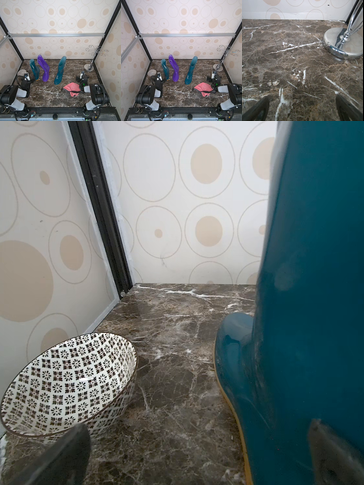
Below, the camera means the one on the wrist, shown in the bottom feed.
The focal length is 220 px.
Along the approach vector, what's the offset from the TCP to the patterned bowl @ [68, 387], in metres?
0.122 metres or so.

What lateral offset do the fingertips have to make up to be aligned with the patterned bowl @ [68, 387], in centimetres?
14.8 centimetres left, approximately.

